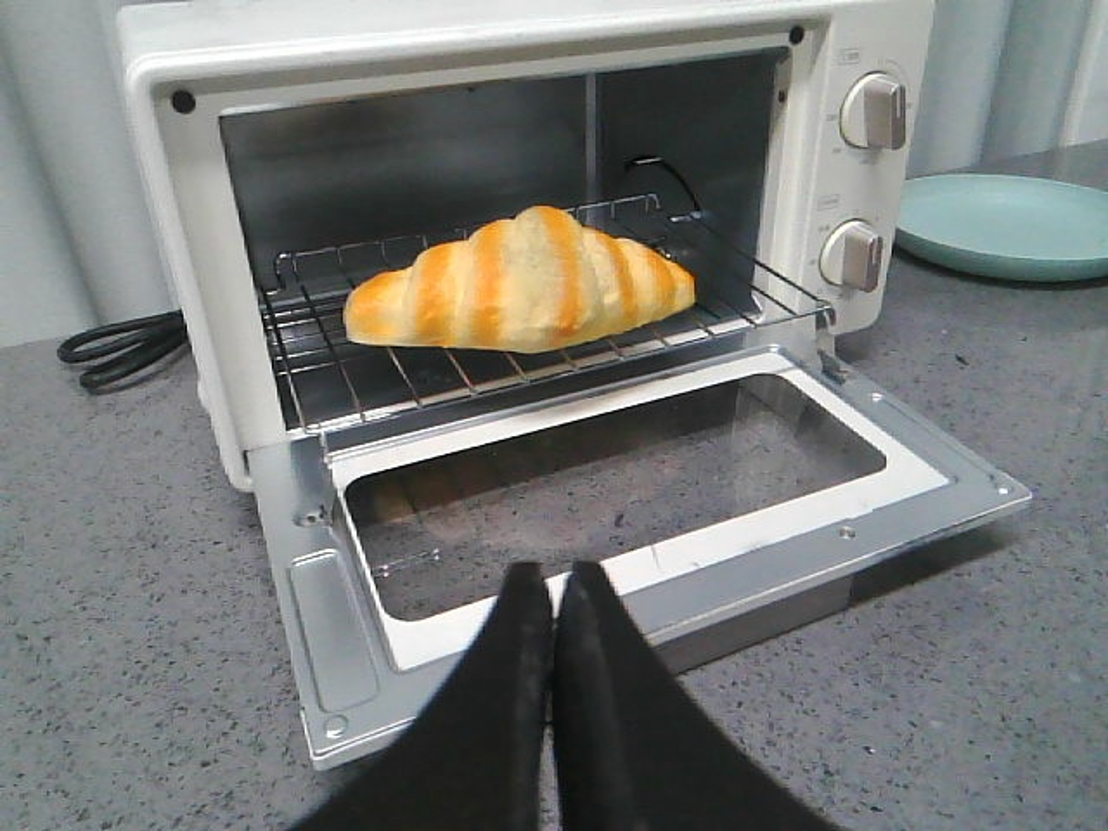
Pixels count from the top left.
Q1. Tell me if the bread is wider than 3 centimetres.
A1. yep

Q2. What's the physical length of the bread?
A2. roughly 13.6 centimetres

